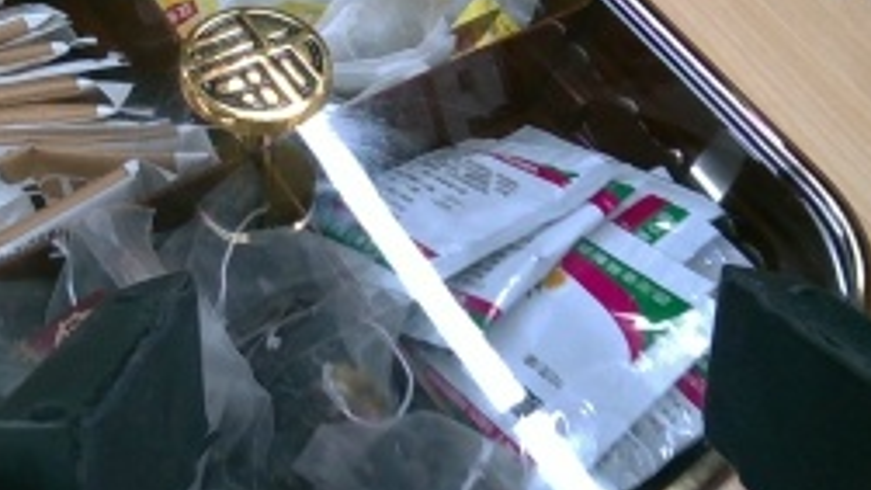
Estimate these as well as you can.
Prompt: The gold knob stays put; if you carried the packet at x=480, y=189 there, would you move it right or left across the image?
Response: left

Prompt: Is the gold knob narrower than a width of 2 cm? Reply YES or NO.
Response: NO

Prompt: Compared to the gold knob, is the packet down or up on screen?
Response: down

